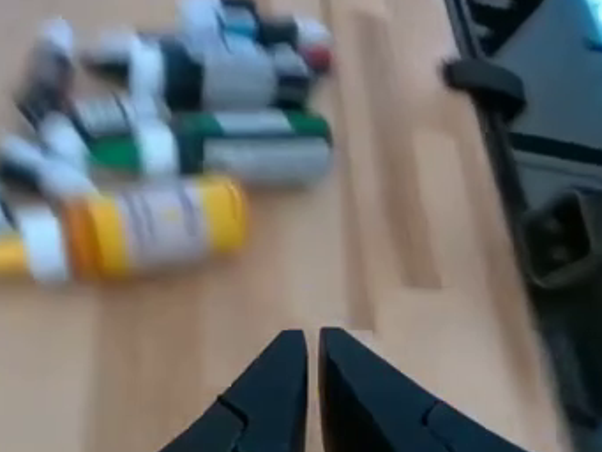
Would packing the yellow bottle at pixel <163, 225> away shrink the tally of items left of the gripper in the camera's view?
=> yes
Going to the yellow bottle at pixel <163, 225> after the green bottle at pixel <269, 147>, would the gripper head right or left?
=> left
